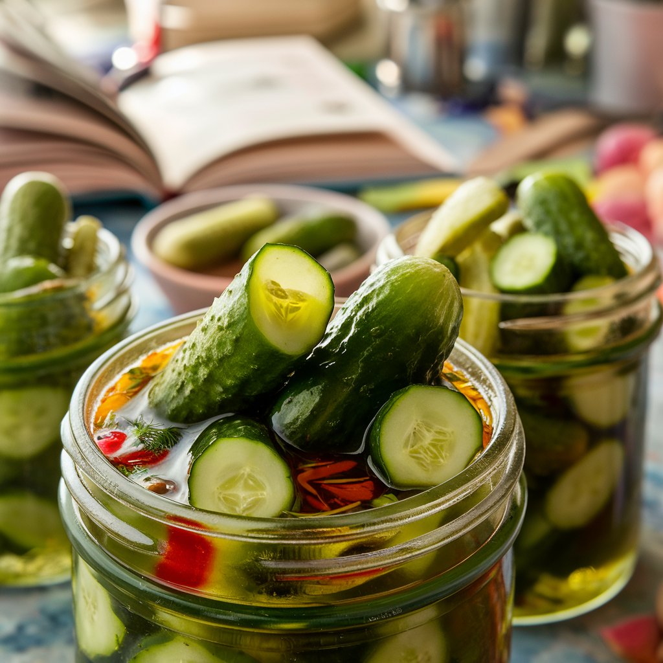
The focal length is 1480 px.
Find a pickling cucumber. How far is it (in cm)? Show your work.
Location: (370, 354)
Edges: (290, 443), (447, 269)
Span in pixels = √((447 − 290)² + (443 − 269)²) = 234 px
Actual span ≈ 5.7 cm
Depth = focal length × actual span ÷ span in pixels = 1480 × 5.7 ÷ 234 = 36.1 cm
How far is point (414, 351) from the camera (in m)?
0.356
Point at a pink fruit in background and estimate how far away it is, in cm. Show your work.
Location: (621, 144)
Edges: (595, 161), (651, 127)
Span in pixels = √((651 − 595)² + (161 − 127)²) = 66 px
Actual span ≈ 3.4 cm
Depth = focal length × actual span ÷ span in pixels = 1480 × 3.4 ÷ 66 = 76.2 cm
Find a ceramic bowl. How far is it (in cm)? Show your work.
Location: (223, 274)
Edges: (135, 256), (388, 222)
Span in pixels = √((388 − 135)² + (256 − 222)²) = 255 px
Actual span ≈ 10.7 cm
Depth = focal length × actual span ÷ span in pixels = 1480 × 10.7 ÷ 255 = 62.1 cm
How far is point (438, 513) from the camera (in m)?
0.340
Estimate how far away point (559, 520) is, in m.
0.434
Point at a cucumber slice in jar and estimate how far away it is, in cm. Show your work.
Location: (248, 338)
Edges: (169, 419), (318, 265)
Span in pixels = √((318 − 169)² + (419 − 265)²) = 214 px
Actual span ≈ 5.1 cm
Depth = focal length × actual span ÷ span in pixels = 1480 × 5.1 ÷ 214 = 35.3 cm
